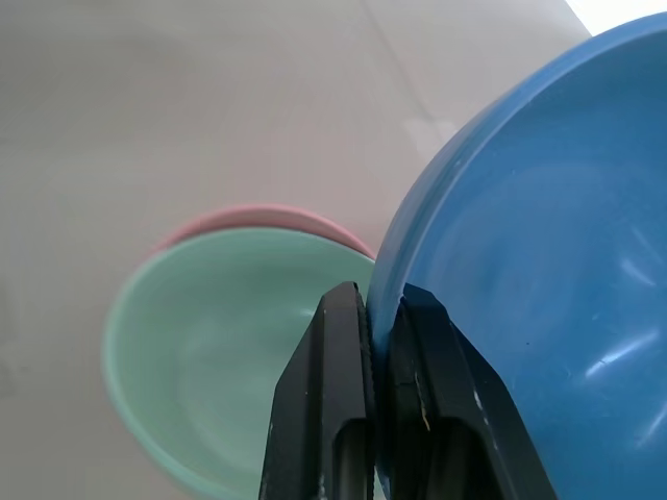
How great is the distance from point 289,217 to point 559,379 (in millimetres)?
155

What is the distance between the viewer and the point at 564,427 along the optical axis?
13.7 centimetres

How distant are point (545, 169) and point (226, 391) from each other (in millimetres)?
159

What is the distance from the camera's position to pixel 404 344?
7.1 cm

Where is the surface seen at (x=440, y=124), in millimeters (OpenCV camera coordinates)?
(105, -117, 383)

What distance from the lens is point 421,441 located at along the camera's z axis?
0.198 ft

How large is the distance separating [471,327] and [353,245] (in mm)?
123

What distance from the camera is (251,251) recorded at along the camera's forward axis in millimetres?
197

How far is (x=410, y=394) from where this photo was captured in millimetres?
63

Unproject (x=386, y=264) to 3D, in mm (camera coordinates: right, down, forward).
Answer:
(11, 3, 76)

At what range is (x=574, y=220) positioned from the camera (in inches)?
4.83

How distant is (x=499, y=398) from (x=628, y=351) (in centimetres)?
10.7

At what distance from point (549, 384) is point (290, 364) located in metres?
0.11

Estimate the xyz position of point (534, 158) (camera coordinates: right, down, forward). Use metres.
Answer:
(0.055, -0.024, 0.109)

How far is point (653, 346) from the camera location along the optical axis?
0.448ft

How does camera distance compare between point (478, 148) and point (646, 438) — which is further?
point (646, 438)

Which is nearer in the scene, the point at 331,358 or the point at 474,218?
the point at 331,358

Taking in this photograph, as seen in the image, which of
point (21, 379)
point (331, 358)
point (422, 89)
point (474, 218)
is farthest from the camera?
point (422, 89)

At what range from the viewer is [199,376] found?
0.616 ft

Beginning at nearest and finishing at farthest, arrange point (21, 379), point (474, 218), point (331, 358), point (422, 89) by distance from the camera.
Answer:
1. point (331, 358)
2. point (474, 218)
3. point (21, 379)
4. point (422, 89)

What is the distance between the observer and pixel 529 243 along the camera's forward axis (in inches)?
4.71

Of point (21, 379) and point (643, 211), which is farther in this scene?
point (21, 379)
